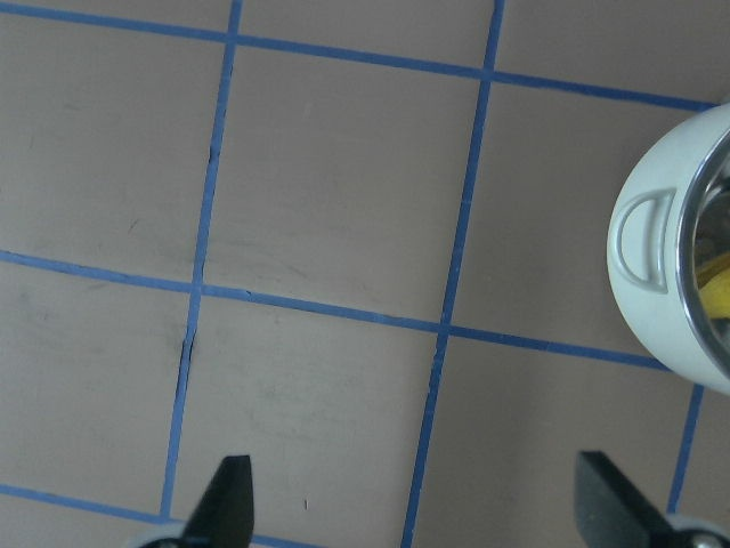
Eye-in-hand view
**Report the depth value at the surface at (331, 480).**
about 51.1cm

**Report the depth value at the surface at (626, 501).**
about 11.7cm

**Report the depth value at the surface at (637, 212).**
about 38.7cm

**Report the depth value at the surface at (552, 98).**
about 47.9cm

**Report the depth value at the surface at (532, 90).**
about 48.0cm

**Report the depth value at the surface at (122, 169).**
about 50.6cm

